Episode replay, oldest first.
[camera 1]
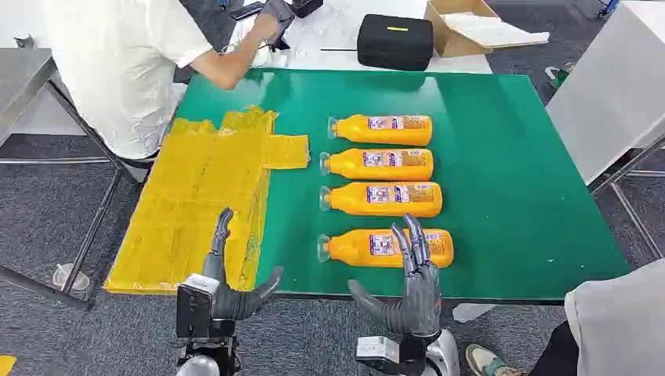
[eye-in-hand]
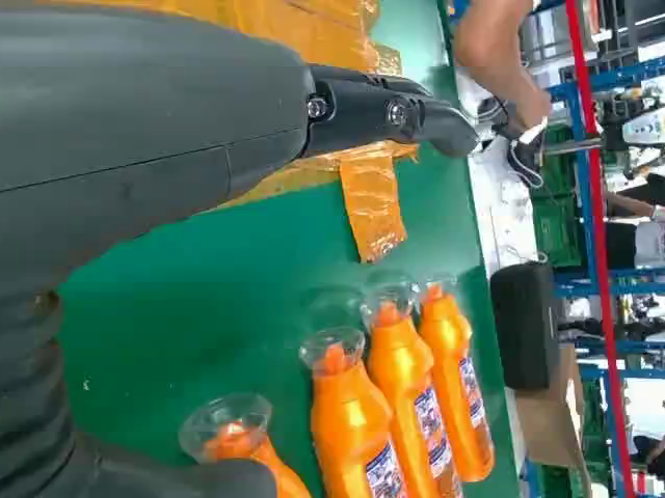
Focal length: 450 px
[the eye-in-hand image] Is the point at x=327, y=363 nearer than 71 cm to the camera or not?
Yes.

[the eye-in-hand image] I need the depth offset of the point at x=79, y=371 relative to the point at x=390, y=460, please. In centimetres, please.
-13.9 cm.

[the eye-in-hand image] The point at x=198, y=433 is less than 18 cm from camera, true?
No.

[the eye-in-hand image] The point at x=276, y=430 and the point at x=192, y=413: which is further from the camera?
The point at x=276, y=430.

